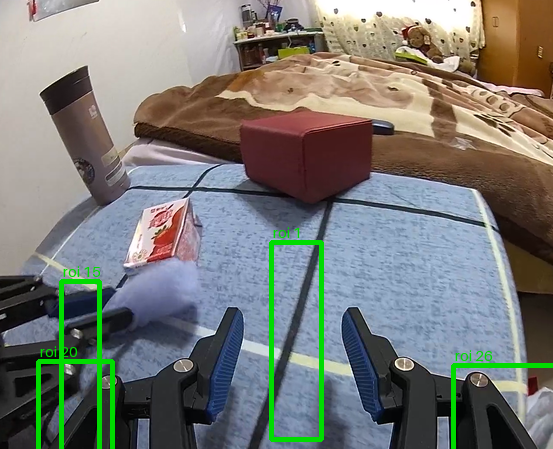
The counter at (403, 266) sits 17.6 cm from the camera.
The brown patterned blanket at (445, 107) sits 57.7 cm from the camera.
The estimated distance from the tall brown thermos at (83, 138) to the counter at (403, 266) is 38.1 cm.
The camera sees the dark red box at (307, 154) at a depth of 20.5 cm.
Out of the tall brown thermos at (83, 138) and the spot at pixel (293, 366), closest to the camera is the spot at pixel (293, 366).
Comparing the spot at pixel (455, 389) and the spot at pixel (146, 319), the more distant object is the spot at pixel (146, 319).
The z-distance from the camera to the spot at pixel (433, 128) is 49.8 cm.
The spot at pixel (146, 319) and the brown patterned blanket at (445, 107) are 80.8 cm apart.
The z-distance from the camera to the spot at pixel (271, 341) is 15.1 cm.
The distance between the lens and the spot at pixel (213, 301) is 18.0 cm.
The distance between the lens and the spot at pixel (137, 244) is 19.2 cm.
